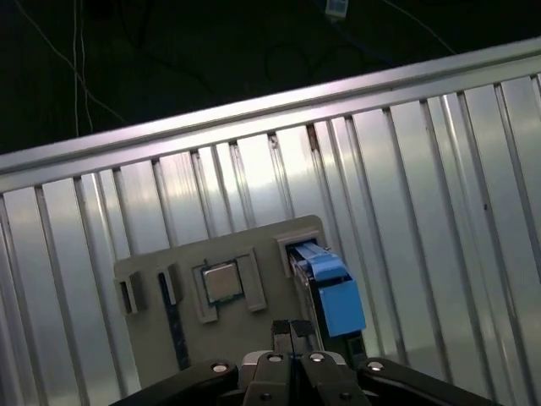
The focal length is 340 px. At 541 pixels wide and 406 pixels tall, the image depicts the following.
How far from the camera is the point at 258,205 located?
13.25 inches

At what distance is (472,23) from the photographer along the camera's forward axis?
119.3cm

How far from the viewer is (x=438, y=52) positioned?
1.187 metres

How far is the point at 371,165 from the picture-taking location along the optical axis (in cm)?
34.1

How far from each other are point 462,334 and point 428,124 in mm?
217

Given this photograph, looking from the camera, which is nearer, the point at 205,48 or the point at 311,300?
the point at 311,300

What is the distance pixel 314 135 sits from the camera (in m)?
0.343

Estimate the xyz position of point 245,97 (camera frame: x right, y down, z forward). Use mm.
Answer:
(-80, -379, 1166)

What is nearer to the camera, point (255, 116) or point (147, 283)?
point (147, 283)

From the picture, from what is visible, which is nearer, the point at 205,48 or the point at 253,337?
the point at 253,337

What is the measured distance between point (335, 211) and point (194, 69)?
1.005m

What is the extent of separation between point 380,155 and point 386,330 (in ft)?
0.580

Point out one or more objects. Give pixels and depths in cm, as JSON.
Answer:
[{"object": "small square silver chip", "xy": [222, 281], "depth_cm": 31.6}, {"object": "bright blue plastic bracket", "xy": [332, 291], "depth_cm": 17.6}]

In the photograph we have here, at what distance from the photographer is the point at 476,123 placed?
344 mm

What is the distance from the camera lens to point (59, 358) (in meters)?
0.330

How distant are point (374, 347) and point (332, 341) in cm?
18.5

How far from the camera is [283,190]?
0.341 m

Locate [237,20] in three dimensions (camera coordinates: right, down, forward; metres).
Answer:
(-0.110, -0.650, 1.164)
